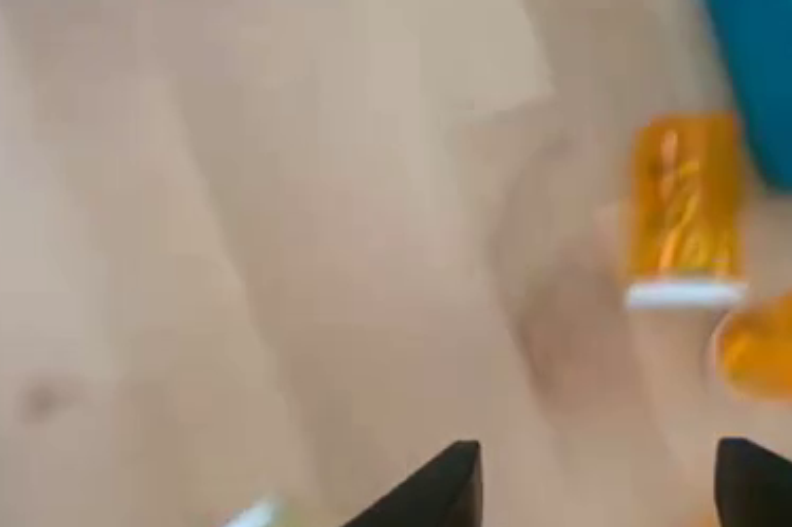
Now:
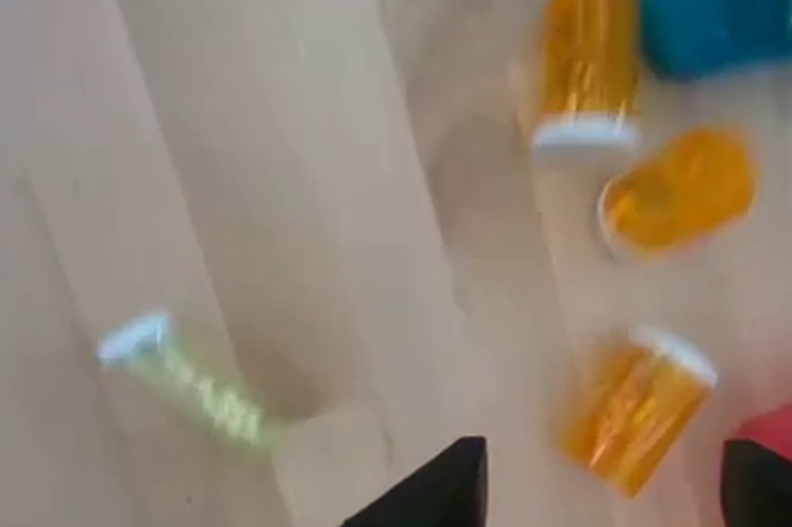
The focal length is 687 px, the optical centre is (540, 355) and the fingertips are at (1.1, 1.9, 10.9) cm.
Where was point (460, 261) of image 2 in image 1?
[557, 418]
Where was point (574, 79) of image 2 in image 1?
[667, 225]
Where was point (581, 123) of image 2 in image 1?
[676, 282]
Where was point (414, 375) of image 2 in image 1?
out of view
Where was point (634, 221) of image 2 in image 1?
[754, 361]
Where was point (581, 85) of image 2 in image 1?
[672, 237]
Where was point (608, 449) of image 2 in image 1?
out of view
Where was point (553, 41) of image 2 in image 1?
[643, 179]
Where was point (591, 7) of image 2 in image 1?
[684, 143]
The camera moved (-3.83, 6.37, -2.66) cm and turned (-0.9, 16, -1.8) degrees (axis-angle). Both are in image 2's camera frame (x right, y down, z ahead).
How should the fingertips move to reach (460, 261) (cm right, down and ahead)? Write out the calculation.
In image 1: (557, 418)
Lens distortion: small
Without the rotation = (557, 418) rotated by (0.9, -16, 1.8) degrees = (359, 406)
Parallax in y = 406 - 261 = 145 px
Pixels from centre = 406 - 355 = 51 px
Depth = (focal length * move down - pixels from centre * move ahead) / parallax = (687 * 6.37 - 51 * (-2.66)) / 145 = (4376.19 - (-135.66)) / 145 = 4511.85 / 145 = 31.1 cm
Right of the camera = (x - centre x) * depth / focal length = (460 - 540) * 31.1 / 687 = -3.6 cm
Down from the camera = (y - centre y) * depth / focal length = (261 - 355) * 31.1 / 687 = -4.3 cm
From the fingertips = (right, down, depth) - fingertips = (-3.6, -4.3, 31.1) - (1.1, 1.9, 10.9) = (-4.7, -6.2, 20.2) cm
Is that point where the fingertips would close? no
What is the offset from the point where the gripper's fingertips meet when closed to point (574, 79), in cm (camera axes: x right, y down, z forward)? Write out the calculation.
In image 1: (667, 225)
Lens distortion: small
Without the rotation = (667, 225) rotated by (0.9, -16, 1.8) degrees = (478, 216)
Parallax in y = 216 - 79 = 137 px
Pixels from centre = 216 - 355 = -139 px
Depth = (focal length * move down - pixels from centre * move ahead) / parallax = (687 * 6.37 - (-139) * (-2.66)) / 137 = (4376.19 - 369.74) / 137 = 4006.45 / 137 = 29.2 cm
Right of the camera = (x - centre x) * depth / focal length = (574 - 540) * 29.2 / 687 = 1.4 cm
Down from the camera = (y - centre y) * depth / focal length = (79 - 355) * 29.2 / 687 = -11.7 cm
From the fingertips = (right, down, depth) - fingertips = (1.4, -11.7, 29.2) - (1.1, 1.9, 10.9) = (0.3, -13.6, 18.3) cm
Is that point where the fingertips would close? no
